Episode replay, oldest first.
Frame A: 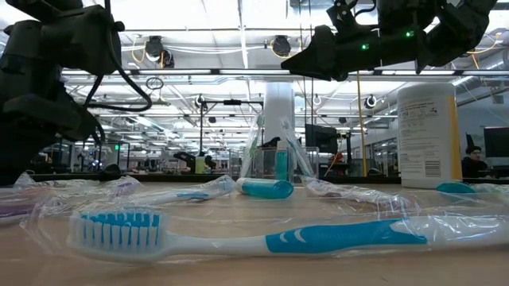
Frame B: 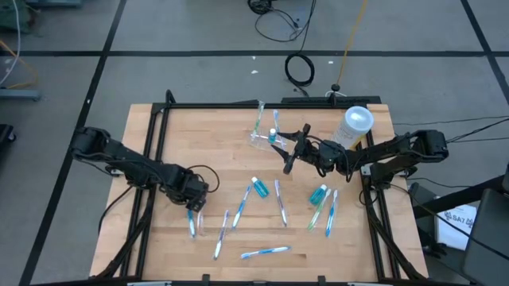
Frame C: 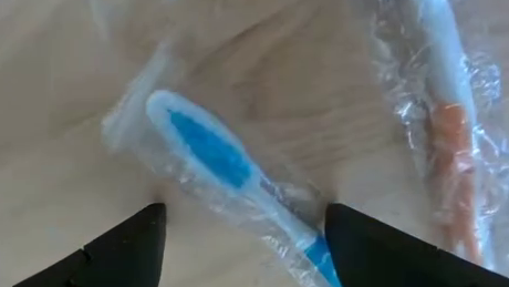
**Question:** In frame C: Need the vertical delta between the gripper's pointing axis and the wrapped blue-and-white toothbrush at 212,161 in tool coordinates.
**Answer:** 1.8 centimeters up

